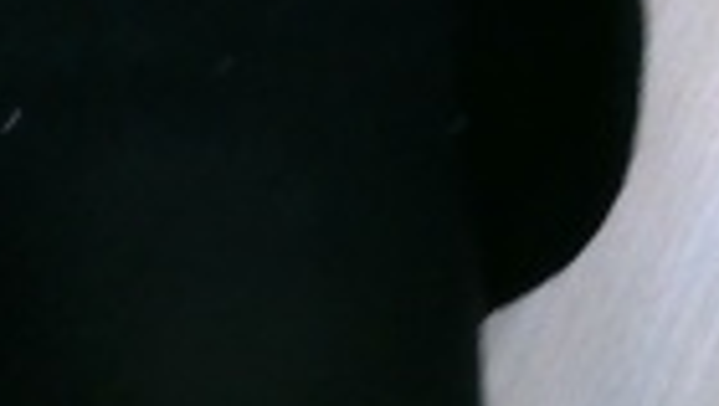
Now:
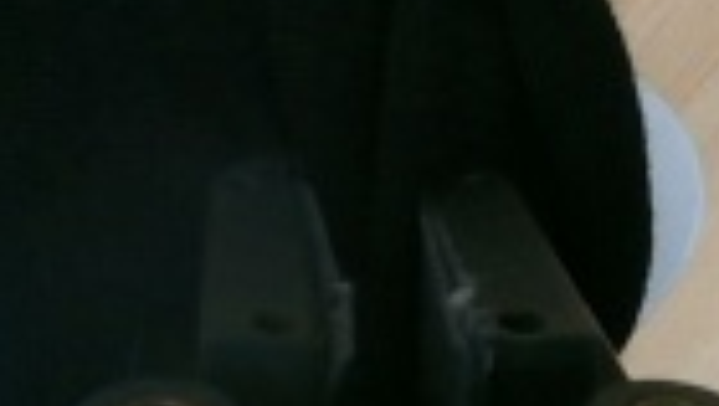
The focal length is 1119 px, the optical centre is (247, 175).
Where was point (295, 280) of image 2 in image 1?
on the gripper
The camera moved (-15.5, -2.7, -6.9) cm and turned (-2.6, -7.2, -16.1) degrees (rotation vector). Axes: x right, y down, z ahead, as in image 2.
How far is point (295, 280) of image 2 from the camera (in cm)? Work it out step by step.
Same point in image 1: it moves with the camera, so can't triangulate
Estimated depth ~ 8.6 cm
